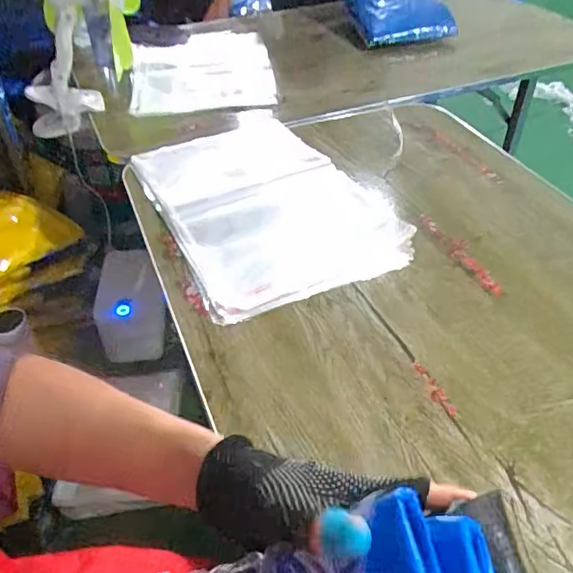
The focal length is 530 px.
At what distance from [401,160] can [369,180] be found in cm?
7.3

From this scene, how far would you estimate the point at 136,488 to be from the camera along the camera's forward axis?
0.345m

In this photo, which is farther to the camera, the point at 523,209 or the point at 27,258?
the point at 27,258

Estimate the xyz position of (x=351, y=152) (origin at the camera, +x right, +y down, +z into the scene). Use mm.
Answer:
(112, -230, 913)

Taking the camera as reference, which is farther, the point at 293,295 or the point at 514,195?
the point at 514,195

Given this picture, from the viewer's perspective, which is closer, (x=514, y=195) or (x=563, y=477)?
(x=563, y=477)

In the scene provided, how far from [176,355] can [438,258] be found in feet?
2.180

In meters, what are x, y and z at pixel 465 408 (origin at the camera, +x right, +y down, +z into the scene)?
(0.173, 0.118, 0.512)

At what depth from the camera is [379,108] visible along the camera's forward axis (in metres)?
0.990

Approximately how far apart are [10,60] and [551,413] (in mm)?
1108

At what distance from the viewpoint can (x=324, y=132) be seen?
0.927 meters

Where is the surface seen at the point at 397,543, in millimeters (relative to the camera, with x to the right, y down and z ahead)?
(47, 110, 226)

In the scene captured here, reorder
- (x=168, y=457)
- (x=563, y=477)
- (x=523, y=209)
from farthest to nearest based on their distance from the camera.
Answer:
1. (x=523, y=209)
2. (x=563, y=477)
3. (x=168, y=457)

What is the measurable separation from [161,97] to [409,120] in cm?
45.8

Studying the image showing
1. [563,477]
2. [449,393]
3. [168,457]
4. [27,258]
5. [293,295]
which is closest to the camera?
[168,457]

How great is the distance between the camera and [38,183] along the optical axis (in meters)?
1.172

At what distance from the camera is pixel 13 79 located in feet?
3.464

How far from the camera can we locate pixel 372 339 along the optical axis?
0.580 meters

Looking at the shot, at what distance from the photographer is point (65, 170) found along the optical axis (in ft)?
3.736

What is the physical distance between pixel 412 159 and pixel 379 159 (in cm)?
7.1

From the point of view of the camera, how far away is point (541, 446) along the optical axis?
49.0cm

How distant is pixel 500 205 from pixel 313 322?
37.0cm

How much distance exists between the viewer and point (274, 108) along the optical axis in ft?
3.149
